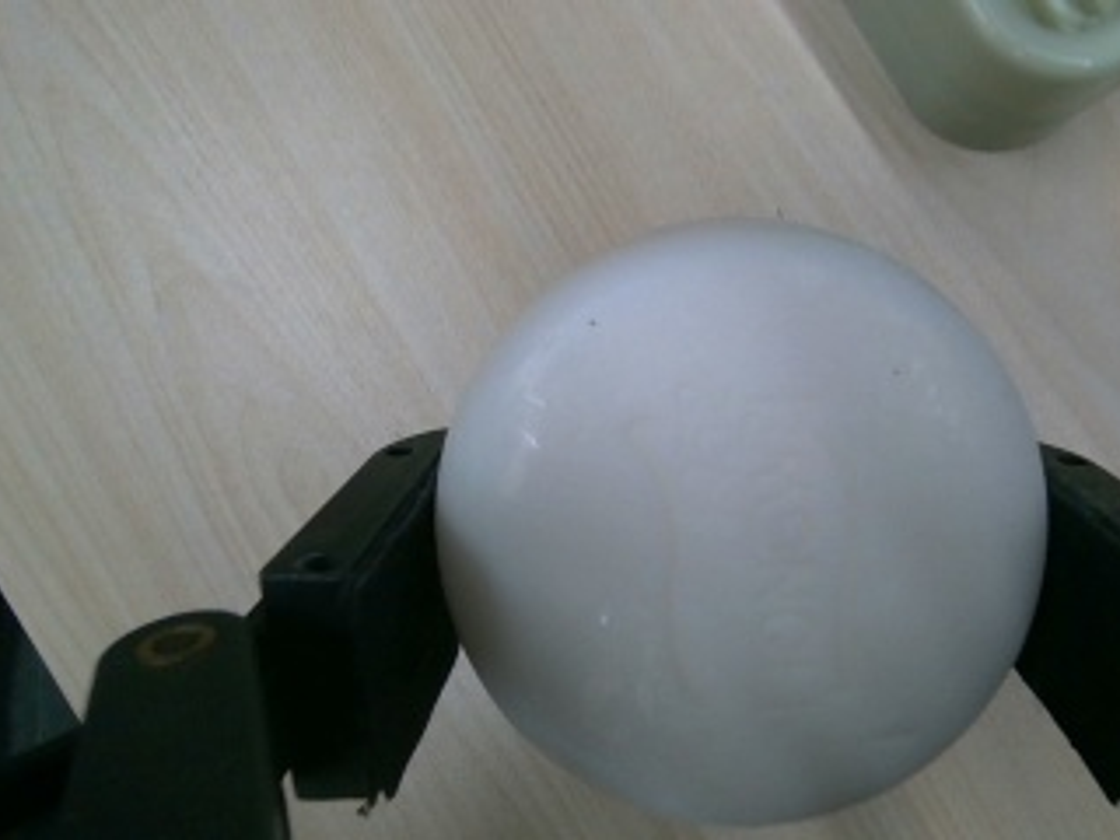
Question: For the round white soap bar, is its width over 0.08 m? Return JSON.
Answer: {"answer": false}

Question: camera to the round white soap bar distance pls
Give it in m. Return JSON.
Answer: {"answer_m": 0.070}

